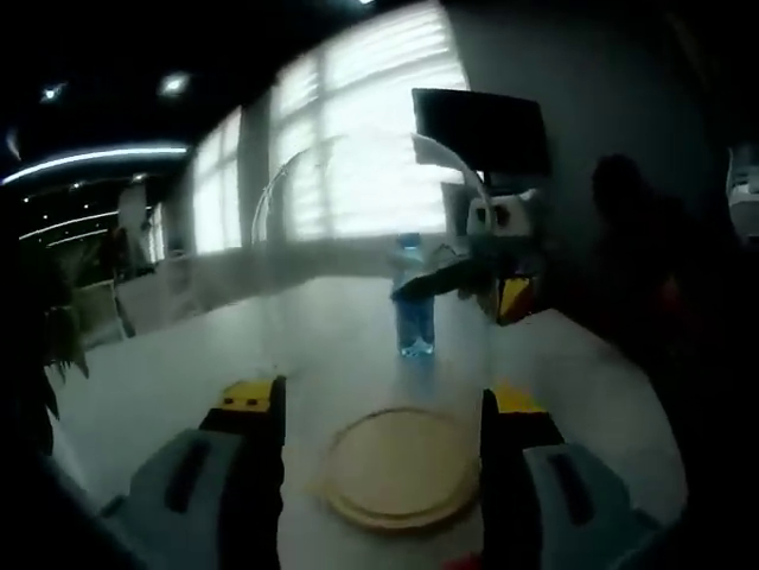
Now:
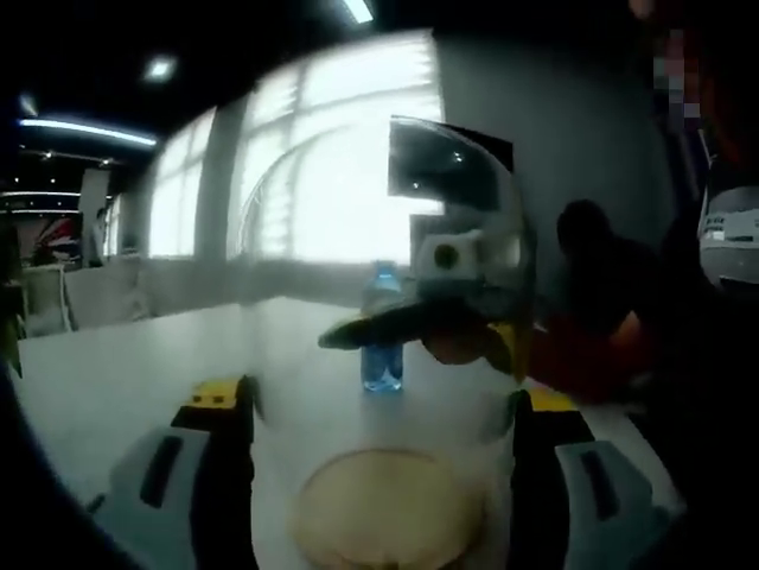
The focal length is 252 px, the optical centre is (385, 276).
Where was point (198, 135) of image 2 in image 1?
[228, 135]
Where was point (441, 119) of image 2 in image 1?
[464, 85]
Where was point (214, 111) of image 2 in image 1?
[239, 109]
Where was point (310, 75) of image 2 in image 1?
[328, 59]
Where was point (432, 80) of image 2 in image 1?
[449, 47]
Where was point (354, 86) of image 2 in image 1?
[372, 64]
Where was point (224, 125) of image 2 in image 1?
[252, 121]
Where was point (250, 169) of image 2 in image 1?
[284, 158]
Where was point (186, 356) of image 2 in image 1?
[239, 340]
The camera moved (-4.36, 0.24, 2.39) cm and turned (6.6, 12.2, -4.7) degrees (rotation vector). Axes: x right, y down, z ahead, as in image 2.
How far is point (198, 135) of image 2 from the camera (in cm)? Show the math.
Match in image 1: (228, 135)
Lens distortion: too large to triangulate
Depth by eye ~ 200.6 cm
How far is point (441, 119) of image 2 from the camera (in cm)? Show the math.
Match in image 1: (464, 85)
Lens distortion: too large to triangulate
Depth by eye ~ 127.8 cm
